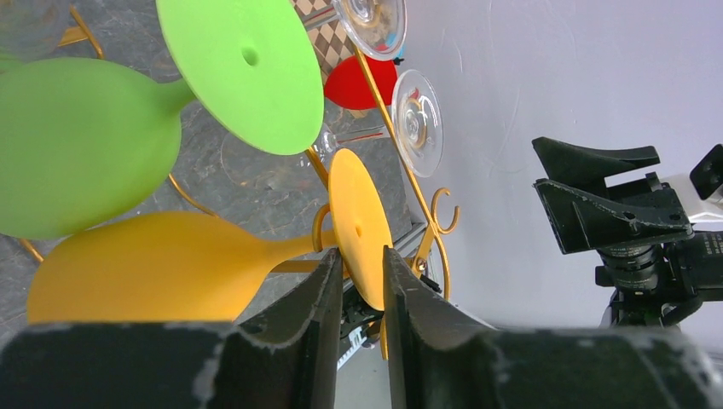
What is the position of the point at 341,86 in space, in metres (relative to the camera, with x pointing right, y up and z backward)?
(-0.039, 0.177, -0.546)

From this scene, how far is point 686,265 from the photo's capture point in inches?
14.51

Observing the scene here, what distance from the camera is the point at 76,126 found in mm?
148

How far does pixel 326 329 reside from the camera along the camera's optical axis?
80mm

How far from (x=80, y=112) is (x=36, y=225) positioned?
6.5 cm

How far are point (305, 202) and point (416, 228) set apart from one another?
384mm

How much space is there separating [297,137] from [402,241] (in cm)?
75.1

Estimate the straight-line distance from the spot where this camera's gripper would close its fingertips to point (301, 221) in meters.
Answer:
0.472

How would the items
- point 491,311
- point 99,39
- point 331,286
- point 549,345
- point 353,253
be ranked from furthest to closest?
1. point 491,311
2. point 99,39
3. point 353,253
4. point 331,286
5. point 549,345

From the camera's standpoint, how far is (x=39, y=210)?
0.163 meters

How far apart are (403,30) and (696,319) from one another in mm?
818

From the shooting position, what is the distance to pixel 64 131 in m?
0.148

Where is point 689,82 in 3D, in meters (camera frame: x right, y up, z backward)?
(0.528, 0.204, -0.600)

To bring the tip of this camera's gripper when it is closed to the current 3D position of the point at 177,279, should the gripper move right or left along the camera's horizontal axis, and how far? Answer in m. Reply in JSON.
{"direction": "left", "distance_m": 0.080}

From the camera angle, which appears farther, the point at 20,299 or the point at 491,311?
the point at 491,311

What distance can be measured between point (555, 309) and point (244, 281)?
85.4cm

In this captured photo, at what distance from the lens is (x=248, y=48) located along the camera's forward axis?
125 mm

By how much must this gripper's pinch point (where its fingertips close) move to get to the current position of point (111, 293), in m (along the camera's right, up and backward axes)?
(-0.107, -0.019, -0.006)

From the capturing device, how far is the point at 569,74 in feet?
2.250

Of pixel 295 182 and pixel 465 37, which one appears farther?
pixel 465 37

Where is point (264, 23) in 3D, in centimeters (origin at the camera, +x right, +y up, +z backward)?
(-3.7, 6.7, -13.4)

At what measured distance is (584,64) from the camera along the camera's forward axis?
66.9 centimetres

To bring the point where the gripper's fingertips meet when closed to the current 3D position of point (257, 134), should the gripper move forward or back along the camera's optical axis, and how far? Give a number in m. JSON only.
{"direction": "back", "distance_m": 0.029}

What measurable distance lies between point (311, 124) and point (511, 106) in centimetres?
71.2

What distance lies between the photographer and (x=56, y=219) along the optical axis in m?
0.168

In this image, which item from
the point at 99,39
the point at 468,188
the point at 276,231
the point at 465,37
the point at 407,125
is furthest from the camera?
the point at 468,188

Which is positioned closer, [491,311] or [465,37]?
[465,37]
